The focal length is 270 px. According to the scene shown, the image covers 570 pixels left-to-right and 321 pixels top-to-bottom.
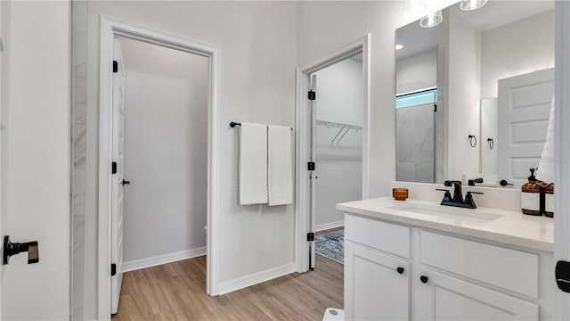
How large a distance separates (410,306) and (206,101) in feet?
9.20

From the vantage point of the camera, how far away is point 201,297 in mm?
2154

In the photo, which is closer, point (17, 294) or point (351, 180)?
point (17, 294)

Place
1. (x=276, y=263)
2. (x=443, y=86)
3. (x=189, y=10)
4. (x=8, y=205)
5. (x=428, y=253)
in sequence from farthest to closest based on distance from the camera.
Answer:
1. (x=276, y=263)
2. (x=189, y=10)
3. (x=443, y=86)
4. (x=428, y=253)
5. (x=8, y=205)

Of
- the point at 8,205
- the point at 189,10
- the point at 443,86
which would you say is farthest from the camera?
the point at 189,10

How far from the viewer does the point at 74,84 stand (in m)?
1.40

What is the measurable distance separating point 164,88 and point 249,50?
1108 millimetres

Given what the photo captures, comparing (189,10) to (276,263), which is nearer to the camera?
(189,10)

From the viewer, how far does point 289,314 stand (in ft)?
6.29

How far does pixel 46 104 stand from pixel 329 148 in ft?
11.6

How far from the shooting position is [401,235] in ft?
4.06

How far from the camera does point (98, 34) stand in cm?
176

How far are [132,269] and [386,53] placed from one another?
302 cm

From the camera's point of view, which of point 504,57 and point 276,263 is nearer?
point 504,57

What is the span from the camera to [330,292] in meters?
2.25

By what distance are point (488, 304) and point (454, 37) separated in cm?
144

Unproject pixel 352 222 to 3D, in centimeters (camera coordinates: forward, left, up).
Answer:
(146, -37, -34)

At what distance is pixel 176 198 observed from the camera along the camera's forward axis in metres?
2.97

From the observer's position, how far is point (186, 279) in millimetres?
2486

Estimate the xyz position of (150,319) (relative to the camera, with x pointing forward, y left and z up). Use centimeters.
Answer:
(186, 94, -110)

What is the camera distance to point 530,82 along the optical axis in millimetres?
1312

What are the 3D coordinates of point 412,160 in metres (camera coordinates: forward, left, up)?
(1.79, -0.86, 0.00)

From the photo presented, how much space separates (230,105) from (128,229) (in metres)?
1.66
